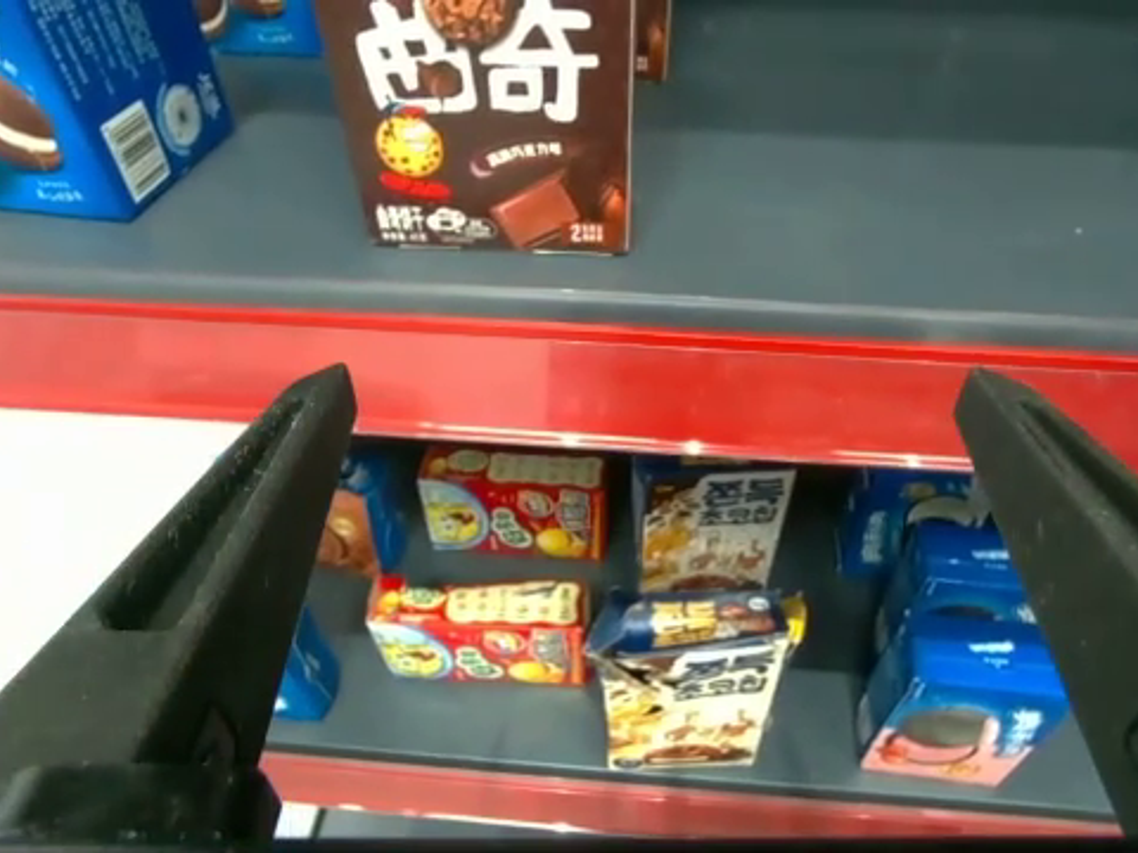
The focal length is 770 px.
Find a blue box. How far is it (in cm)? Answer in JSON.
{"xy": [39, 107], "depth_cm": 24.2}
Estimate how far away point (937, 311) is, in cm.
23.0
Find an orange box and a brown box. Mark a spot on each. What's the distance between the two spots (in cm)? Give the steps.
Orange box: at (470, 631), depth: about 50.7 cm
Brown box: at (482, 86), depth: about 21.6 cm
Offset across the image: about 23.2 cm
Depth offset = 50.7 - 21.6 = 29.1 cm
Distance = sqrt(offset across the image^2 + depth offset^2) = sqrt(23.2^2 + 29.1^2) = 37.2 cm
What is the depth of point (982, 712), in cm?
44.2
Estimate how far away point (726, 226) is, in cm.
26.4
